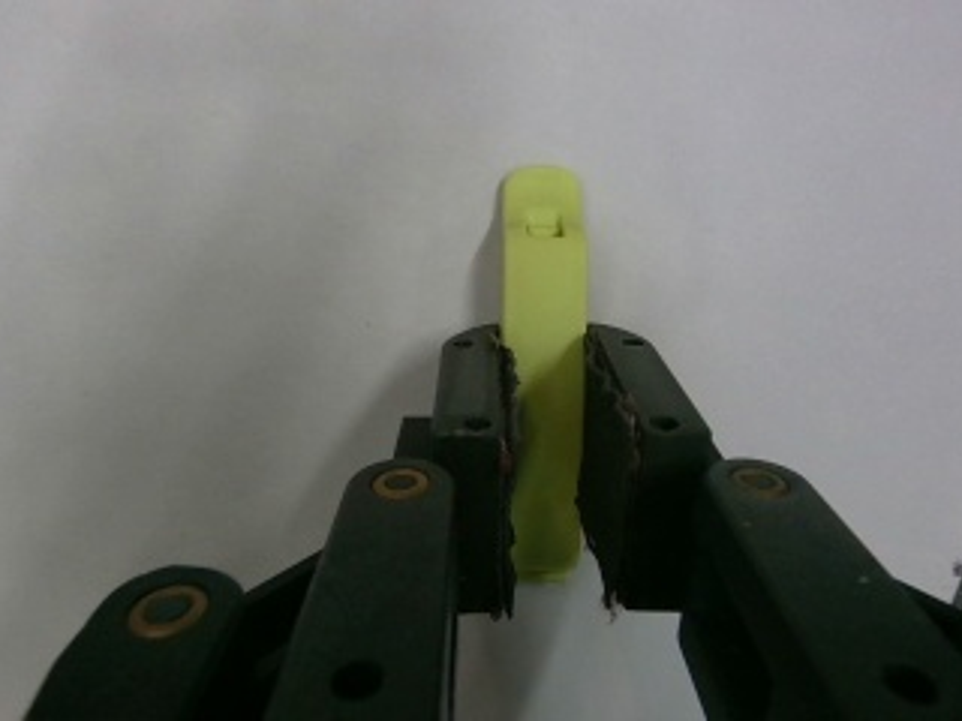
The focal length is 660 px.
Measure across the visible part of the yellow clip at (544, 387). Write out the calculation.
Actual size ≈ 6.4 cm
Edge pixels: (544, 166), (544, 581)
Size in the image = 581 - 166 = 415 px
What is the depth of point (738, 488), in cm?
6.9
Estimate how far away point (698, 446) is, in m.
0.072
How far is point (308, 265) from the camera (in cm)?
10.8
